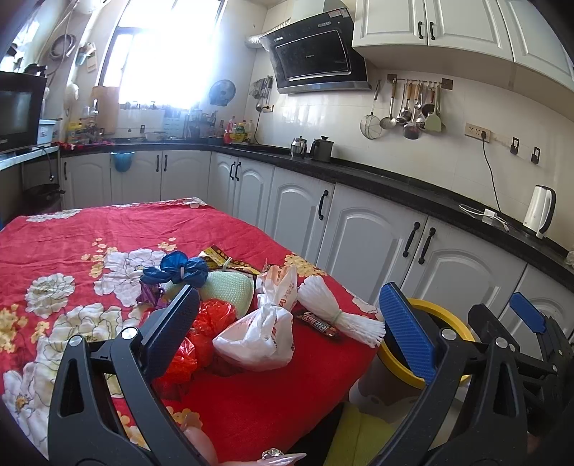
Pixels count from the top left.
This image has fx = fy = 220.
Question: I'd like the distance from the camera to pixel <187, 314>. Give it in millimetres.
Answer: 89 mm

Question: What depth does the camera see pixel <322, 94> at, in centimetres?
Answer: 143.9 cm

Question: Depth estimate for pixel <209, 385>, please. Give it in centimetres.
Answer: 17.2 cm

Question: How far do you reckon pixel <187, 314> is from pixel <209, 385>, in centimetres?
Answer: 15.0 cm

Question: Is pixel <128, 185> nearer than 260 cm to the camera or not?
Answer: yes

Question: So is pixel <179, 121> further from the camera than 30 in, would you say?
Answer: yes

